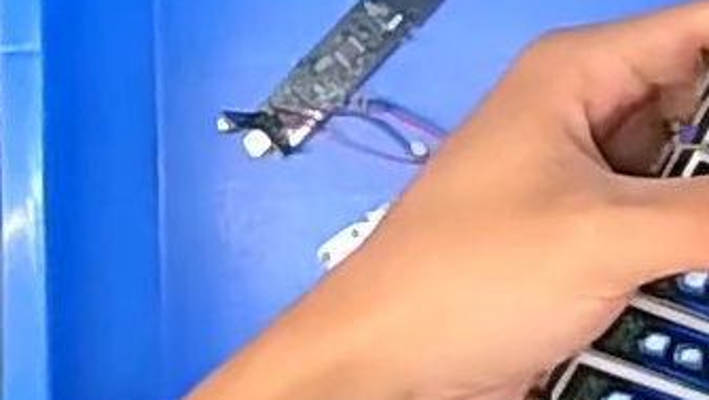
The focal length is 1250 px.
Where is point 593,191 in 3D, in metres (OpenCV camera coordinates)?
(0.050, -0.002, 0.256)

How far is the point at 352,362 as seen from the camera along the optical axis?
0.918ft

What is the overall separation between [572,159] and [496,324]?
0.039m

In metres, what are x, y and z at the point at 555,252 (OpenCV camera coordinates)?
(0.041, 0.011, 0.254)

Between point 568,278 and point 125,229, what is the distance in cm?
19.1

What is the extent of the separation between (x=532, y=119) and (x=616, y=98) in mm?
22

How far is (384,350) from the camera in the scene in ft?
0.907

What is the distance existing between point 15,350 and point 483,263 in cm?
16.3

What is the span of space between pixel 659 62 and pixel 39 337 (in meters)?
0.193

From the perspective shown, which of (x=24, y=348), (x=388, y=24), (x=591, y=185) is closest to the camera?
(x=591, y=185)

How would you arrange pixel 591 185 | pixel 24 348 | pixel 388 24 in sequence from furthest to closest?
pixel 388 24, pixel 24 348, pixel 591 185

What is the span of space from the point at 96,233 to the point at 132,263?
0.090 feet

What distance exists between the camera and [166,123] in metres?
0.425

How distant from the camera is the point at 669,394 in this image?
0.966 feet

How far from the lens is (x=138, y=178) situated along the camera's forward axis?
1.362 feet

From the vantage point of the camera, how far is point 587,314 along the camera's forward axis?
0.260 m

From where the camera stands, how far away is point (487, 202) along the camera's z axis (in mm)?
263

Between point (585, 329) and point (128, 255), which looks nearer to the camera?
point (585, 329)

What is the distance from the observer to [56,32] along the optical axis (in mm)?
368

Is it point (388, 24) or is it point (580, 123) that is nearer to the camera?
point (580, 123)

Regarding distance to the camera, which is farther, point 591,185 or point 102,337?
point 102,337

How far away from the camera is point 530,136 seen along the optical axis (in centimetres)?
27.0

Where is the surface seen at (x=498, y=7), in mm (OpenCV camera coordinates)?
(46, -62, 400)
